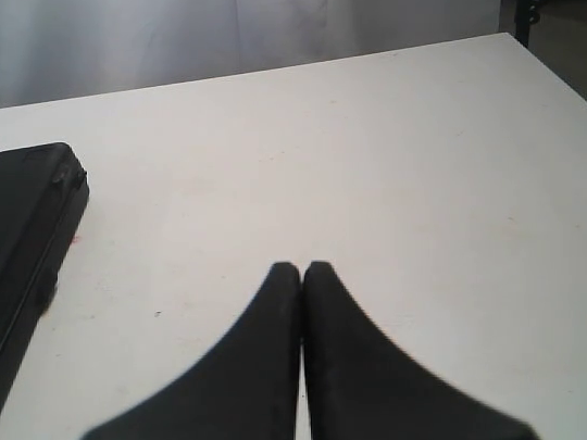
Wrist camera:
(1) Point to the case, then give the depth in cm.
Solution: (5, 237), 35 centimetres
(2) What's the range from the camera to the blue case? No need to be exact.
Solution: No blue case in this image.
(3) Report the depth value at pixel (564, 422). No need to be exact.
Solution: About 28 centimetres.
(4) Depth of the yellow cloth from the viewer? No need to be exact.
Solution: Can't see any yellow cloth.
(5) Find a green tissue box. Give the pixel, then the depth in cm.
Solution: Not in the image.
